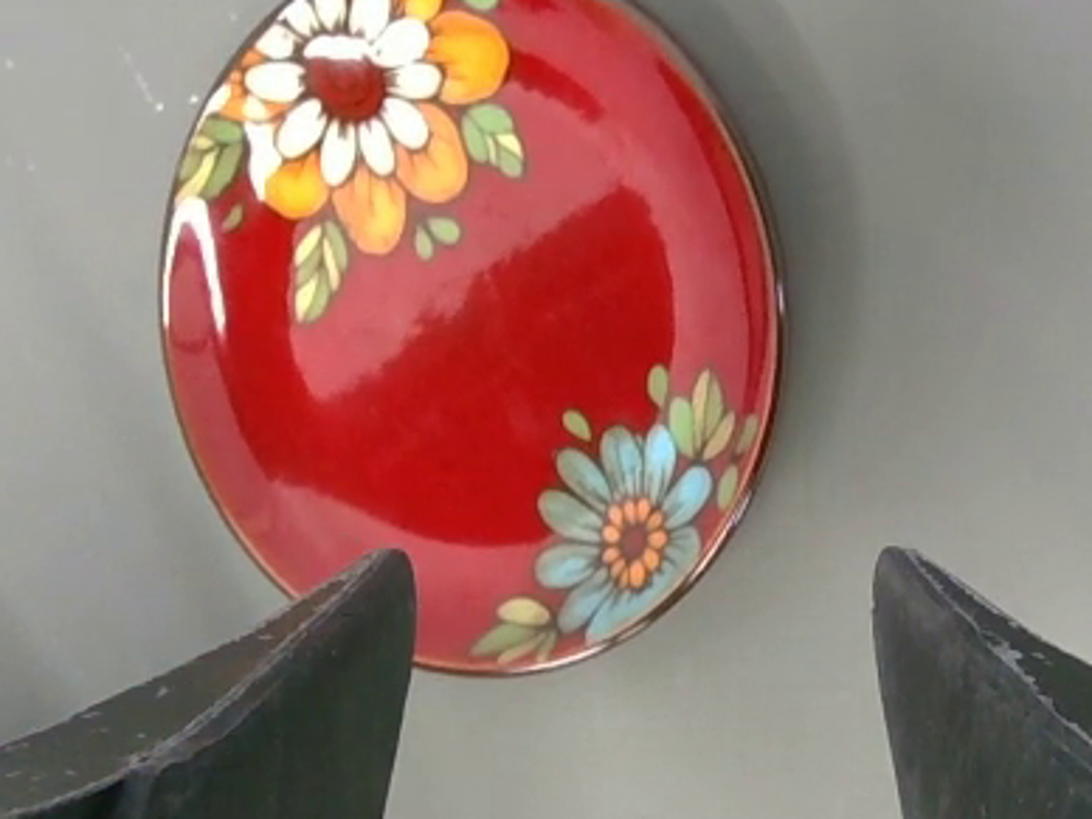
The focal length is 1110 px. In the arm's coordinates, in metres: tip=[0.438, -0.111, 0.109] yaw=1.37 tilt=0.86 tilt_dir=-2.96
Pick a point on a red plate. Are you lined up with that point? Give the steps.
Red plate: pixel (474, 294)
Spot straight below the gripper: (814, 485)
Error right in the image ≈ -0.075 m
Error up in the image ≈ 0.039 m
Image right, in the arm's axes = (cos(yaw), sin(yaw)) = (cos(1.37), sin(1.37)) = (0.199, 0.980)
Image up, in the arm's axes = (-sin(yaw), cos(yaw)) = (-0.980, 0.199)
Move = error right × image right + error up × image up = -0.075 × (0.199, 0.980) + 0.039 × (-0.980, 0.199) = (-0.053, -0.066) m
New position = tip + move = (0.438, -0.111) + (-0.053, -0.066) = (0.385, -0.177) m
Distance to move = √((-0.053)² + (-0.066)²) = 0.085 m
Lined up (within 0.02 m)? 0.085 ≥ 0.02, so no
